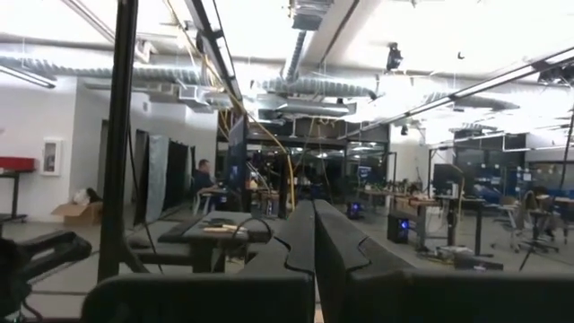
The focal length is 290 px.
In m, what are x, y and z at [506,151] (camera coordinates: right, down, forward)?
(4.379, -0.234, 5.657)

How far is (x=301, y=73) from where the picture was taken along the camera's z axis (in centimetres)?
505.6

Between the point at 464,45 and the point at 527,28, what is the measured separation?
0.661 m

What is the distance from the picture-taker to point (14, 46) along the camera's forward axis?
4477 millimetres

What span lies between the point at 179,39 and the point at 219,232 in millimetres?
4220

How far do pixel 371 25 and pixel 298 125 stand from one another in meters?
2.993

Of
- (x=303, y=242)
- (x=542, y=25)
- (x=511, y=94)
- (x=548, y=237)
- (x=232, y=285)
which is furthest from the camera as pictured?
(x=548, y=237)

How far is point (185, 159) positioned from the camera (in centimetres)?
614.6

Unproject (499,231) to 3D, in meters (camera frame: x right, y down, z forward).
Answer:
(4.265, 1.365, 5.693)

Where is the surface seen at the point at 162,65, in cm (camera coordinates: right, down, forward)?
(-203.6, -162.9, 484.0)

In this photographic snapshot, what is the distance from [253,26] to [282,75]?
46.73 inches

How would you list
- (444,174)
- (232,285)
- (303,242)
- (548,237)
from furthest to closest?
(548,237), (444,174), (303,242), (232,285)

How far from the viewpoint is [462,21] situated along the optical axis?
10.818 ft

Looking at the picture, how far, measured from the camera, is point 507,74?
122.70 inches

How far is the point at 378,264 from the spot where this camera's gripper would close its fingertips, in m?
0.049

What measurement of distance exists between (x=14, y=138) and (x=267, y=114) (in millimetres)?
4516

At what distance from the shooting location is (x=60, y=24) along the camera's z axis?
4050 millimetres

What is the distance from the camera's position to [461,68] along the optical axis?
447.8 centimetres

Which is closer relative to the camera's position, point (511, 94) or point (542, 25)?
point (542, 25)

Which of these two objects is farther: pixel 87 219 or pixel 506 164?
pixel 506 164

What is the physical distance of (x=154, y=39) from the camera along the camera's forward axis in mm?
4590

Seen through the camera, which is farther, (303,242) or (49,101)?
(49,101)

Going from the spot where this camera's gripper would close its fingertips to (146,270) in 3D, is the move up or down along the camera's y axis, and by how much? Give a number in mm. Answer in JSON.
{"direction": "down", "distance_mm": 244}

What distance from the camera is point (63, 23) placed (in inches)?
158.23

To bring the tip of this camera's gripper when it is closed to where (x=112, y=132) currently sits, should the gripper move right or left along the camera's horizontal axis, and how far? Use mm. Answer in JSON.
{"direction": "left", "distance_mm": 422}

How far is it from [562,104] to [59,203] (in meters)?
8.893

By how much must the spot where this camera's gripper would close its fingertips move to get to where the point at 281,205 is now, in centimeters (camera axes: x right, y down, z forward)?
(-2.8, 22.6, 158.6)
